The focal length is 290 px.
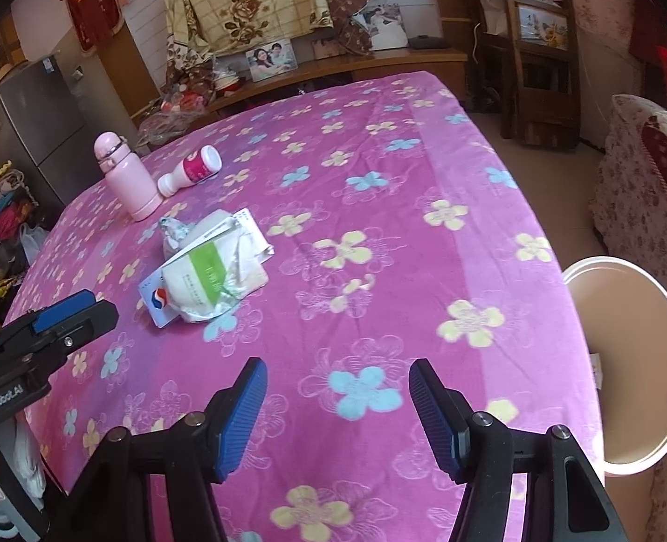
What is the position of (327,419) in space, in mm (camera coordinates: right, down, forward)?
(-3, 87, 152)

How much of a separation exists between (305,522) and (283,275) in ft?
0.602

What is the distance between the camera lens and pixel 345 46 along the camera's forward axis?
1.090 meters

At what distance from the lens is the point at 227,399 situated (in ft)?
0.280

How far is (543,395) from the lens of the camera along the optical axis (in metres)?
0.124

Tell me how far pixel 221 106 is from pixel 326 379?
59.41 inches

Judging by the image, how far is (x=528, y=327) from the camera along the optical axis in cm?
15.4

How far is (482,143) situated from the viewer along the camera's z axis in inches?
11.95

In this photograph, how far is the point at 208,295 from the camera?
0.207 meters

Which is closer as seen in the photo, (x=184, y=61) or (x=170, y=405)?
(x=170, y=405)

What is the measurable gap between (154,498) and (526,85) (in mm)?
1556

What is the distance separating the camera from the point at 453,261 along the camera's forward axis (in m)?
0.202

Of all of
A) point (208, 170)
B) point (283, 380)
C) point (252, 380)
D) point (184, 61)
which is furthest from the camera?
point (184, 61)

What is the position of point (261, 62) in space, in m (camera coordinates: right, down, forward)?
(-0.383, -1.126, 1.206)

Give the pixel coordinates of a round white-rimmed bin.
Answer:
(634, 363)

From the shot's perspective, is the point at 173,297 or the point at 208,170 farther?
the point at 208,170

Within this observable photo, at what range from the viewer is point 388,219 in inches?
9.72

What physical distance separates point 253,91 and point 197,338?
1.365 m
